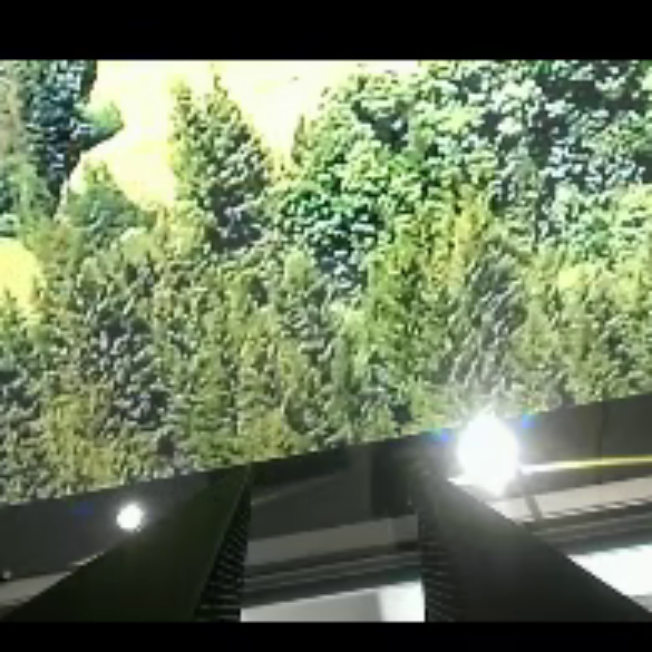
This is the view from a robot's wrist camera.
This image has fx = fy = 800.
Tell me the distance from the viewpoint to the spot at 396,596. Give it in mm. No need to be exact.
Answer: 364mm
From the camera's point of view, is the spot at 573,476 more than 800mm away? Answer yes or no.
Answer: No
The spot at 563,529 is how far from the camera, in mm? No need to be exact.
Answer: 346mm
